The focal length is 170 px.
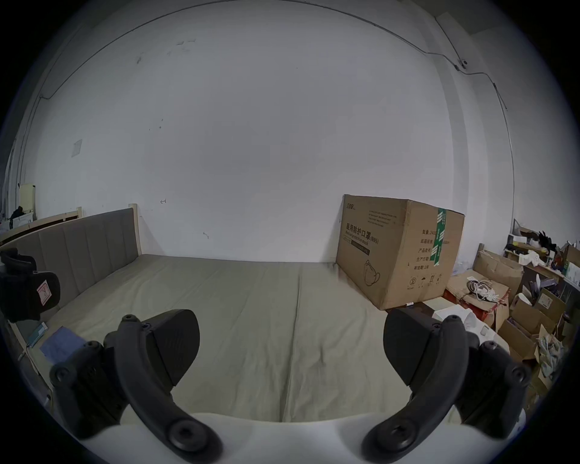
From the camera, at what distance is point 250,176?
1.024 metres

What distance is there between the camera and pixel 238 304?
642mm

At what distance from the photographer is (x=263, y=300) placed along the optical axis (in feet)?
2.288

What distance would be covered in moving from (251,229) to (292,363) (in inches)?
33.26

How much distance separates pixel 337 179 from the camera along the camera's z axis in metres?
1.096

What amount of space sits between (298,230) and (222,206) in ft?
1.716

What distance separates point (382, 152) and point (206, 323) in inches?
56.93

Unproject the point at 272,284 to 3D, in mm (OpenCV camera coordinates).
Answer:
(-89, 265, 844)

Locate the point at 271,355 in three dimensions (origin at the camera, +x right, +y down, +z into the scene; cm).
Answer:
(-5.5, 35.8, 41.7)

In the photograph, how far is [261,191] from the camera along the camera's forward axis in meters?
1.054

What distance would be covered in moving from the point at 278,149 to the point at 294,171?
0.573 feet

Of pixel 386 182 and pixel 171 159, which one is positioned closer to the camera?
pixel 171 159

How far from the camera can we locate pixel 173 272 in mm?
815

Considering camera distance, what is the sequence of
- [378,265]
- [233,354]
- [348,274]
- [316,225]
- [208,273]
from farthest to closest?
[316,225], [348,274], [208,273], [378,265], [233,354]

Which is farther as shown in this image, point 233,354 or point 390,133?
point 390,133

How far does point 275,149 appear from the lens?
1.003m

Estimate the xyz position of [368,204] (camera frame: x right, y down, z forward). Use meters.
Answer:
(0.415, -0.145, 0.834)

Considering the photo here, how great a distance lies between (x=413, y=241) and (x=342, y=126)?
879 millimetres

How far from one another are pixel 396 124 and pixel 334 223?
95.8 cm

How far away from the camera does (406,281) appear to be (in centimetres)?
63.5

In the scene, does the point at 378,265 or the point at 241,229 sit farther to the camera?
the point at 241,229

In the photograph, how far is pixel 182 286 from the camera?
69.7cm

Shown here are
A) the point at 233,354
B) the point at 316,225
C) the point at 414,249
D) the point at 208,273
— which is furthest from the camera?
the point at 316,225
